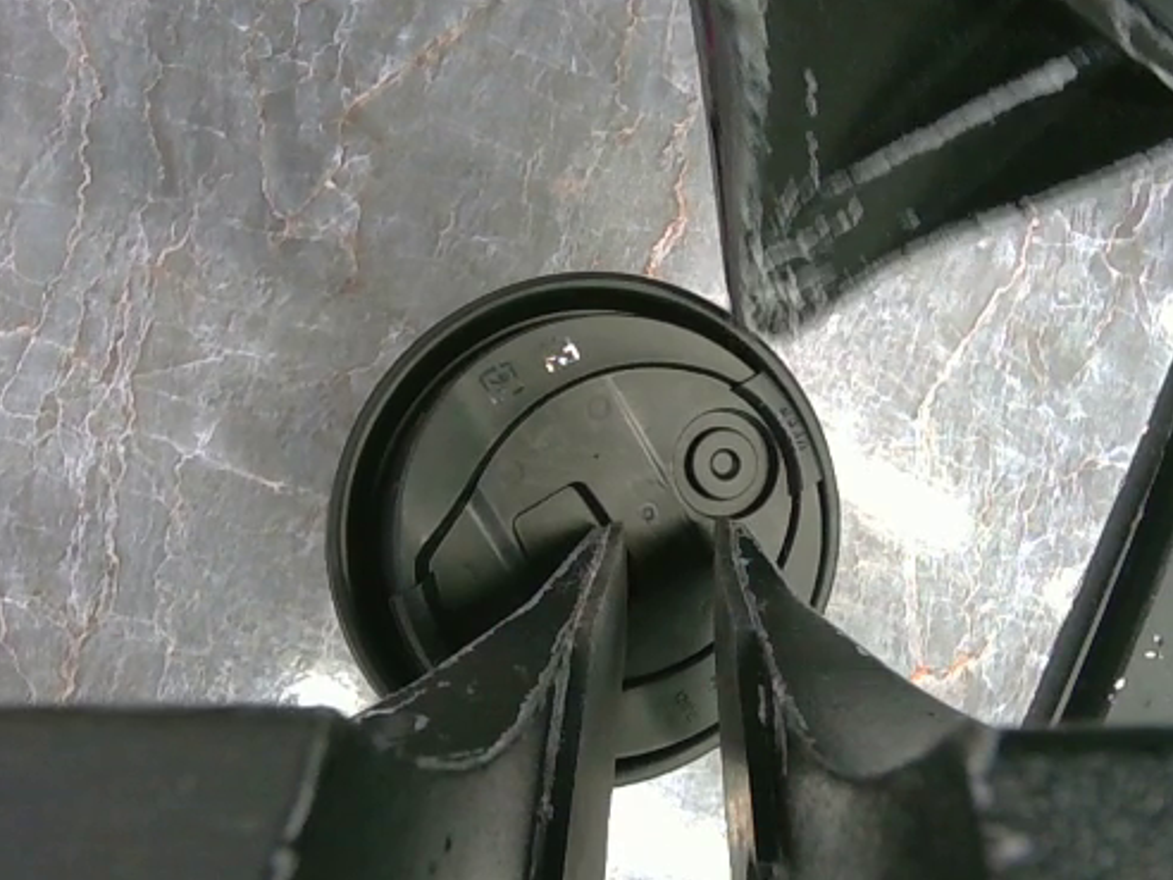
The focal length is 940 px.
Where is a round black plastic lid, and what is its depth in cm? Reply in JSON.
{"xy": [571, 404], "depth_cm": 14.8}
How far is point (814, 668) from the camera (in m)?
0.088
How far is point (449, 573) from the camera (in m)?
0.144
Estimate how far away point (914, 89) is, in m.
0.119
